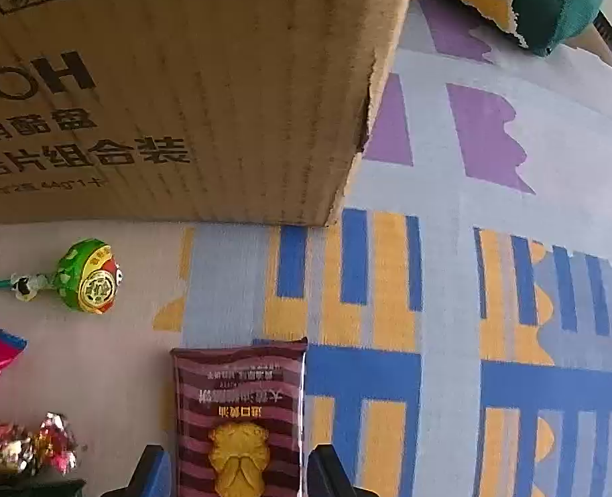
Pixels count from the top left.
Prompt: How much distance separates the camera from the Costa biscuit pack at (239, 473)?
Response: 11.4 cm.

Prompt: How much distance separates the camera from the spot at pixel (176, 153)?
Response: 10.9 cm.

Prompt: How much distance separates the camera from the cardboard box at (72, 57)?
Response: 7.0 cm.

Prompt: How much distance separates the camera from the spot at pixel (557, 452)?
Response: 13.3 cm.

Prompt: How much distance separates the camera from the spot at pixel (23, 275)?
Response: 14.3 cm.

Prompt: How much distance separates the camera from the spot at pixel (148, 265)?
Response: 14.8 cm.

